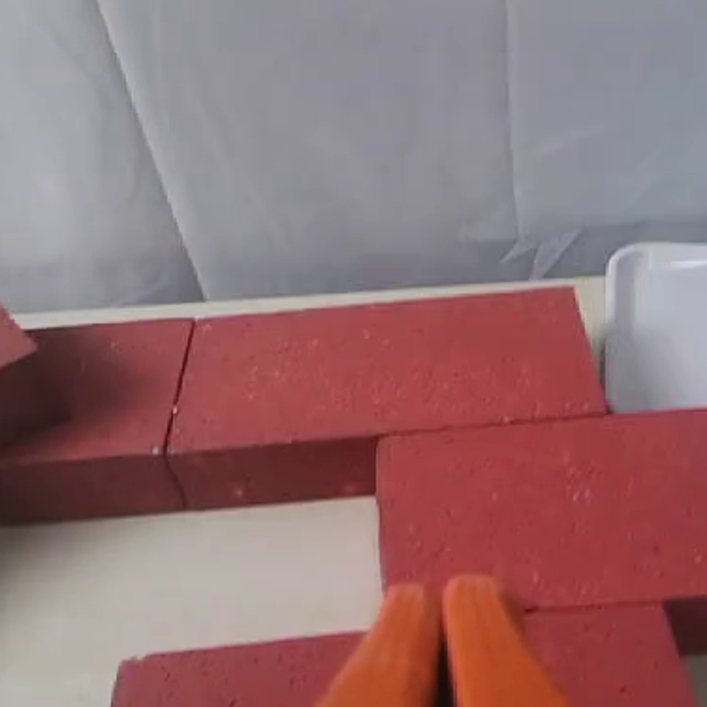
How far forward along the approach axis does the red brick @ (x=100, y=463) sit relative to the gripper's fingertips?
35.4 cm.
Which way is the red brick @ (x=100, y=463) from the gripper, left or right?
Left.
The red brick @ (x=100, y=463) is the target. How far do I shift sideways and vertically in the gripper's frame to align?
18.2 cm left; 13.0 cm down.
